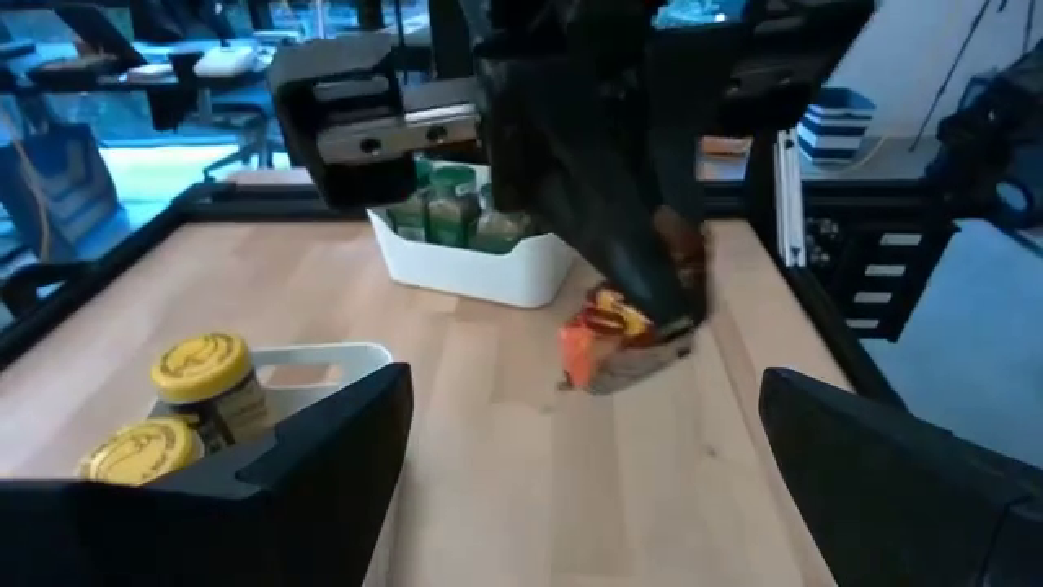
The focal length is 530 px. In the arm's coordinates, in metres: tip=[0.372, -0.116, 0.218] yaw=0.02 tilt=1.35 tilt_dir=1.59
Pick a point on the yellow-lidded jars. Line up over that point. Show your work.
Yellow-lidded jars: at (206, 383)
Going straight down, the gripper lands: below the image
Gap right in the image ≈ -0.181 m
Gap up in the image ≈ 0.128 m
Image right, in the arm's axes = (cos(yaw), sin(yaw)) = (cos(0.02), sin(0.02)) = (1.000, 0.020)
Image up, in the arm's axes = (-sin(yaw), cos(yaw)) = (-0.020, 1.000)
Move = gap right * image right + gap up * image up = -0.181 * (1.000, 0.020) + 0.128 * (-0.020, 1.000) = (-0.184, 0.124) m
Goal = tip + move = (0.372, -0.116) + (-0.184, 0.124) = (0.188, 0.008) m
Distance to move = sqrt((-0.184)^2 + 0.124^2) = 0.222 m
Lined up already (within 0.02 m)? 0.222 >= 0.02, so no
